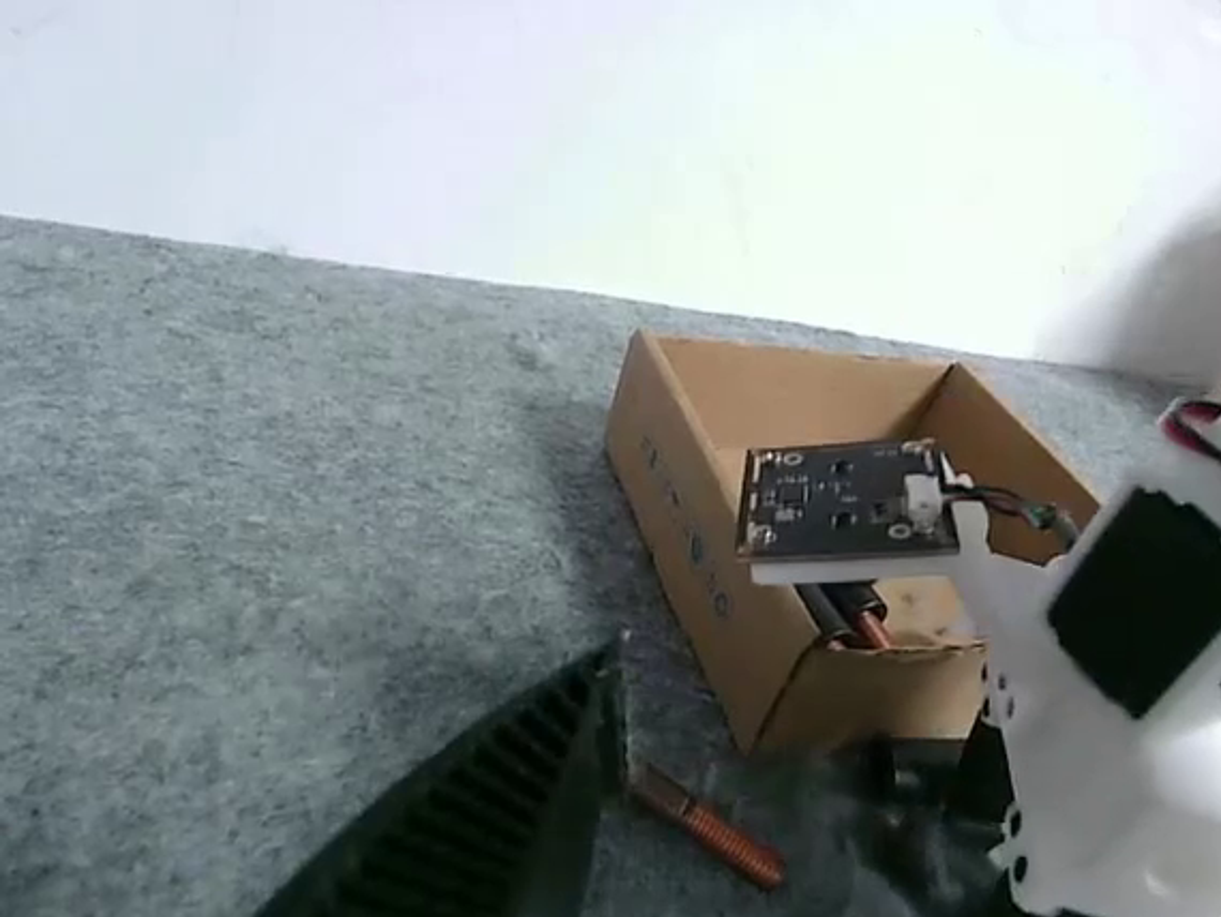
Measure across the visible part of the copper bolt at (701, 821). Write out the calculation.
Real size: about 4.4 cm
Edge pixels: (637, 775), (783, 880)
Size in the image = sqrt((783 - 637)^2 + (880 - 775)^2) = 180 px
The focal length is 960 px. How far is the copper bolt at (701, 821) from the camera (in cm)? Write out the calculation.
Depth = focal length * real size / size in the image = 960 * 4.4 / 180 = 23.5 cm
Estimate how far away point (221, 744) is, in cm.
22.9
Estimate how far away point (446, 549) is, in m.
0.305
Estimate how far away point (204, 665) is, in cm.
24.5
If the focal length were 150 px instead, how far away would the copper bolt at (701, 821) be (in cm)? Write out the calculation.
Depth = focal length * real size / size in the image = 150 * 4.4 / 180 = 3.7 cm
